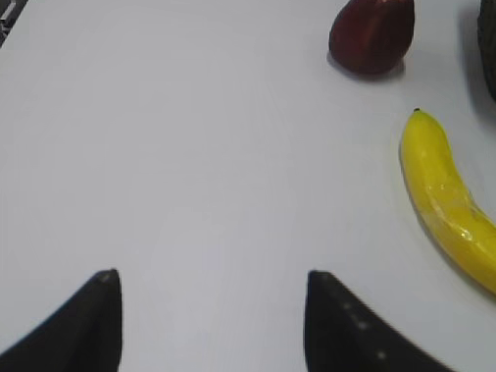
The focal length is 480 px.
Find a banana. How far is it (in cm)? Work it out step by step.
Position in the image: (457, 211)
Opposite edges: (428, 230), (473, 202)
Span in the image = √((473 - 428)² + (230 - 202)²) = 53 px
Real span ≈ 3.5 cm
Distance from the camera = focal length × real span / span in the image = 480 × 3.5 / 53 = 31.7 cm
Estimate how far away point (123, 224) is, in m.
0.369
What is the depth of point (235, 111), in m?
0.442
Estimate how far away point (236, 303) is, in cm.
32.6
